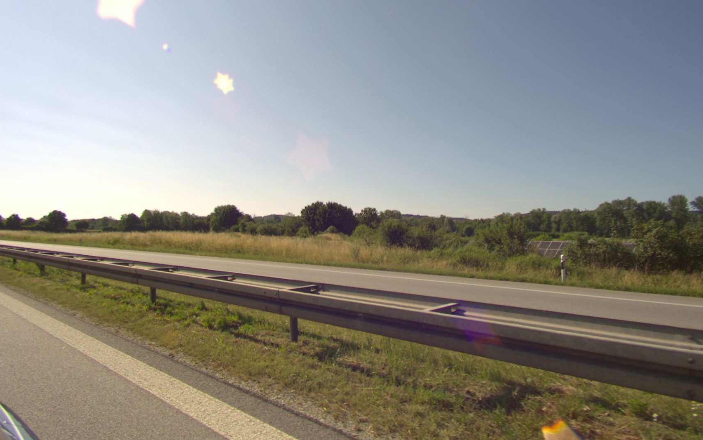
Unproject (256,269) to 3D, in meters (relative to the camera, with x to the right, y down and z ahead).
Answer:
(-4.08, 2.05, 17.54)

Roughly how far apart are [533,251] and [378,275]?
13126mm

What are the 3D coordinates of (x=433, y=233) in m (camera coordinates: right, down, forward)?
(5.85, 0.95, 29.63)

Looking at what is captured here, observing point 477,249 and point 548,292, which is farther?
point 477,249

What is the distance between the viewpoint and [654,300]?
33.5 feet

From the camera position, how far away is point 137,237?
153 ft

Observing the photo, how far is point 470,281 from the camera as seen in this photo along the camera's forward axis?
13.8 m

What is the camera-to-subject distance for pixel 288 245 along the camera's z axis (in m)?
32.4

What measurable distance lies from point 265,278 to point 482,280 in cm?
743

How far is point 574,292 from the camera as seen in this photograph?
11398 millimetres

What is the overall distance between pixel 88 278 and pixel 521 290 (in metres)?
11.7

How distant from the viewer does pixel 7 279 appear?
38.0 ft

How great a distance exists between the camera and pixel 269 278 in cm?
1327

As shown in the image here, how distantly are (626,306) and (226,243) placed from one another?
104ft

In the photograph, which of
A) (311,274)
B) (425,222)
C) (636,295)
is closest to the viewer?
(636,295)

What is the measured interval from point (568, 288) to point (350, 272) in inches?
303

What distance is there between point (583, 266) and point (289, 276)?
16.7m

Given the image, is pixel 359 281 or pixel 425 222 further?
pixel 425 222

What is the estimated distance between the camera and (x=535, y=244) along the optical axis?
23997 mm

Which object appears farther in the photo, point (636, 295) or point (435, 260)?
point (435, 260)

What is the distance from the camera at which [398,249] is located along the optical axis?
28.5 m

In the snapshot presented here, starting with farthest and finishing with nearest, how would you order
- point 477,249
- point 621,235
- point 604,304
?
point 477,249 > point 621,235 > point 604,304

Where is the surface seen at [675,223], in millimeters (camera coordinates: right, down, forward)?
(16061, 174, 20908)
